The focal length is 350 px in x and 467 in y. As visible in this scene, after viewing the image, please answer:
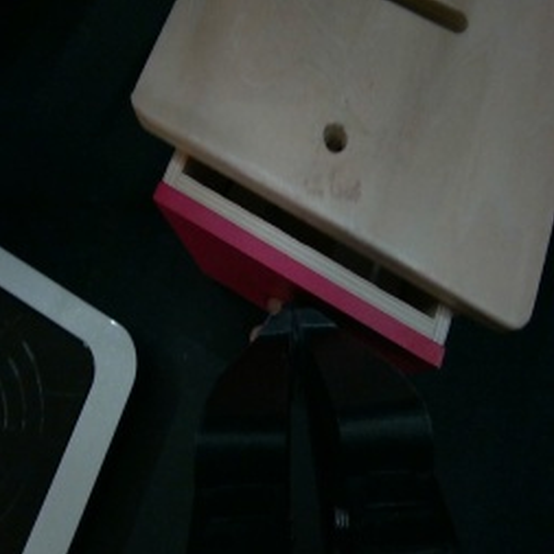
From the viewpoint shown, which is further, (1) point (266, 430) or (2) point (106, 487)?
(2) point (106, 487)

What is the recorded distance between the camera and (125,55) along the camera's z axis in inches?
8.72

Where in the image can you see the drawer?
(270, 257)

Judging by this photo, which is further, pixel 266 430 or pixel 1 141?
pixel 1 141

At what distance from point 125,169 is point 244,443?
0.578 feet

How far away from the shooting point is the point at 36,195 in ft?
0.671

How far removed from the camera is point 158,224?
200 mm

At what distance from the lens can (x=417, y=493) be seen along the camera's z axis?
71 millimetres

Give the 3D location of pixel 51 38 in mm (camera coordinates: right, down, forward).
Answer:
(-149, -119, 226)

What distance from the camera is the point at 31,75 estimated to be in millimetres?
221

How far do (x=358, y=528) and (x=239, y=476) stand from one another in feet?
0.082

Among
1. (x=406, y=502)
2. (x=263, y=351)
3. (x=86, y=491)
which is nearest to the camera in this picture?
(x=406, y=502)

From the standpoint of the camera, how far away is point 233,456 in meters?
0.071

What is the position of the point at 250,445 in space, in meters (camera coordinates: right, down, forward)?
(-0.005, 0.026, 0.071)

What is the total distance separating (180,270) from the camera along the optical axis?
0.641 feet

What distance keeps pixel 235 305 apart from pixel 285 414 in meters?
0.118

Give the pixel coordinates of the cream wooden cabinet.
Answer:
(366,119)

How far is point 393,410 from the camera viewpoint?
75mm

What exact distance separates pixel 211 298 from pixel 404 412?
0.135 m
